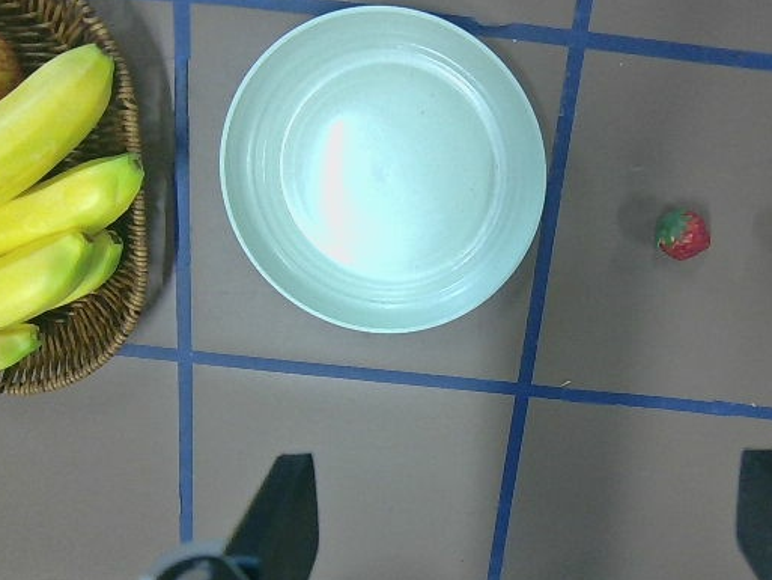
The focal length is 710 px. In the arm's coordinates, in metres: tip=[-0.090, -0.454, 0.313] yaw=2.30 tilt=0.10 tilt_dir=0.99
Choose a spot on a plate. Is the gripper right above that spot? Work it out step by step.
Plate: at (384, 167)
Where the gripper would land: (490, 213)
Gap right in the image: about -0.066 m
Gap up in the image: about 0.030 m
Image right, in the arm's axes = (cos(yaw), sin(yaw)) = (cos(2.30), sin(2.30)) = (-0.666, 0.746)
Image up, in the arm's axes = (-sin(yaw), cos(yaw)) = (-0.746, -0.666)
Move = gap right * image right + gap up * image up = -0.066 * (-0.666, 0.746) + 0.030 * (-0.746, -0.666) = (0.022, -0.069) m
Target = tip + move = (-0.090, -0.454) + (0.022, -0.069) = (-0.068, -0.523) m
Distance to move = sqrt(0.022^2 + (-0.069)^2) = 0.072 m
Lined up (within 0.02 m)? 0.072 >= 0.02, so no
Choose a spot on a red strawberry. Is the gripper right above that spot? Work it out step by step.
Red strawberry: at (682, 232)
Where the gripper would land: (490, 213)
Gap right in the image: about 0.118 m
Gap up in the image: about -0.012 m
Image right, in the arm's axes = (cos(yaw), sin(yaw)) = (cos(2.30), sin(2.30)) = (-0.666, 0.746)
Image up, in the arm's axes = (-sin(yaw), cos(yaw)) = (-0.746, -0.666)
Move = gap right * image right + gap up * image up = 0.118 * (-0.666, 0.746) + (-0.012) * (-0.746, -0.666) = (-0.070, 0.096) m
Target = tip + move = (-0.090, -0.454) + (-0.070, 0.096) = (-0.160, -0.358) m
Distance to move = sqrt((-0.070)^2 + 0.096^2) = 0.119 m
Lined up (within 0.02 m)? 0.119 >= 0.02, so no
